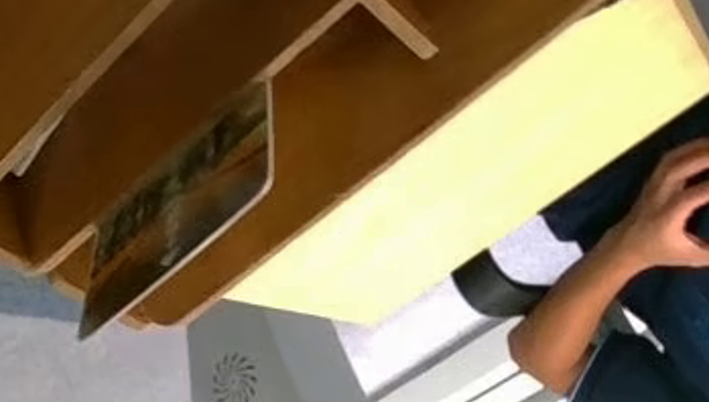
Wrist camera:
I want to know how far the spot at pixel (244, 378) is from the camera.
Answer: About 133.8 centimeters from the camera.
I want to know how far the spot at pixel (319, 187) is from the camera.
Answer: About 19.0 centimeters from the camera.
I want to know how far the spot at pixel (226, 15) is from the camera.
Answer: About 18.0 centimeters from the camera.
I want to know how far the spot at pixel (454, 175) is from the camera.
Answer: About 51.2 centimeters from the camera.
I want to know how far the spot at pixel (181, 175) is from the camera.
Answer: About 17.6 centimeters from the camera.
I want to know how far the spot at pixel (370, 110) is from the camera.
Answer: About 18.7 centimeters from the camera.
